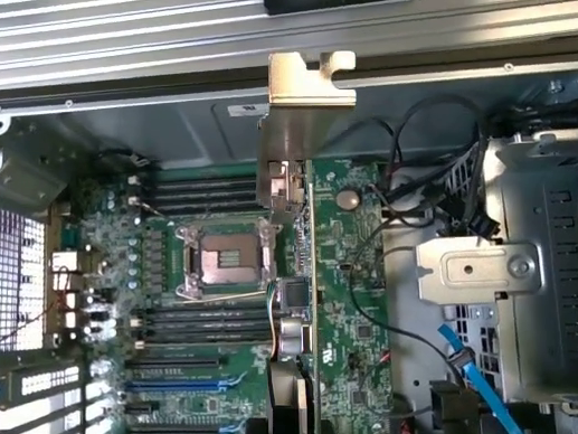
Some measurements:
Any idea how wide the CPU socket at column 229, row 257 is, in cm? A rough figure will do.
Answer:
Around 8 cm across.
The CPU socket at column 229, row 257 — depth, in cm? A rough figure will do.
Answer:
Somewhere near 42 cm.
